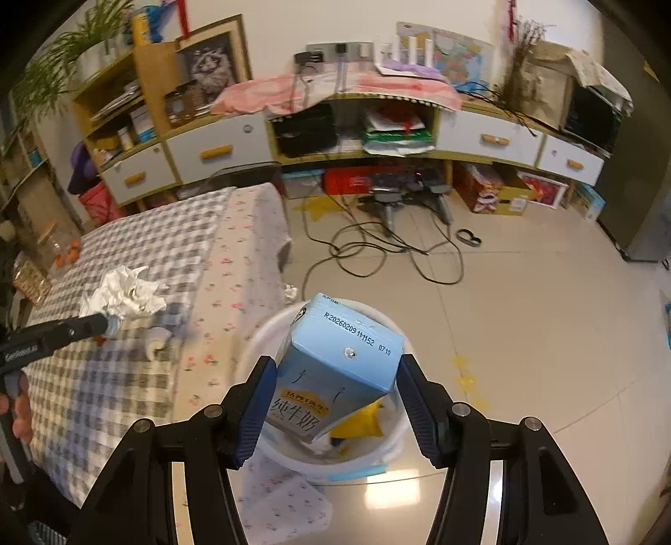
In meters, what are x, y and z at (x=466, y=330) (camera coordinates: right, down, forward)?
(0.322, 0.089, 0.582)

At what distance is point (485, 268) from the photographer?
0.692 m

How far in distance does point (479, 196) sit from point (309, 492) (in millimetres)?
992

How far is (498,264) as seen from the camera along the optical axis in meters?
0.701

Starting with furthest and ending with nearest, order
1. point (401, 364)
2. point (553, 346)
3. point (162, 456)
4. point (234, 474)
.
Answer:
point (553, 346) > point (234, 474) > point (401, 364) > point (162, 456)

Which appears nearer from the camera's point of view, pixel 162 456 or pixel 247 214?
pixel 162 456

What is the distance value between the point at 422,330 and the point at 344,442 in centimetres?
38.3

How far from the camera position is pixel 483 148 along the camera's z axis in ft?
2.322

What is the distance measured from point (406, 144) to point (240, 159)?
54.2 cm

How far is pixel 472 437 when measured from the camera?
60 millimetres

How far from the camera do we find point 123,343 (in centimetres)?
26.0

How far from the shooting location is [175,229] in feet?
1.297

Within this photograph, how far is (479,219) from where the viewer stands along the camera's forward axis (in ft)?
2.731

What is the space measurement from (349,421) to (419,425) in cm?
22.4

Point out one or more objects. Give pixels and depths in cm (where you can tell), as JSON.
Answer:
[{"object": "bin", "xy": [394, 449]}, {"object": "blue milk carton", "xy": [335, 369], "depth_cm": 10.1}]

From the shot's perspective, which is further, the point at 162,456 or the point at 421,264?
the point at 421,264

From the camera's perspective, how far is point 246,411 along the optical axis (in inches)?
3.04

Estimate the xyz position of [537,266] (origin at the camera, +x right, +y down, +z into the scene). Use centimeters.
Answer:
(68.7, -9.7, 68.7)
